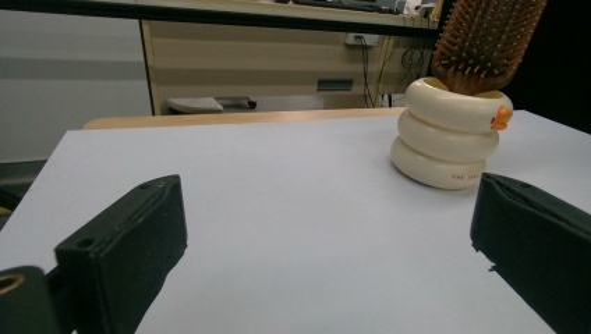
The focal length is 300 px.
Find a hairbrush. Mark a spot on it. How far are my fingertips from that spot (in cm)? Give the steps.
Where the fingertips would meet: at (321, 187), depth: about 11.4 cm
Hairbrush: at (489, 27), depth: about 29.5 cm
Forward = object depth - fingertip depth = 29.5 - 11.4 = 18.1 cm
Right of the fingertips: about 18.2 cm
Down from the fingertips: about -14.6 cm
Total distance = sqrt(forward^2 + right^2 + down^2) = sqrt(18.1^2 + 18.2^2 + (-14.6)^2) = 29.5 cm
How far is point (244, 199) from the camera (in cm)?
27.2
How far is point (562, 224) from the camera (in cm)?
6.5
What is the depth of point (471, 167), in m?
0.304
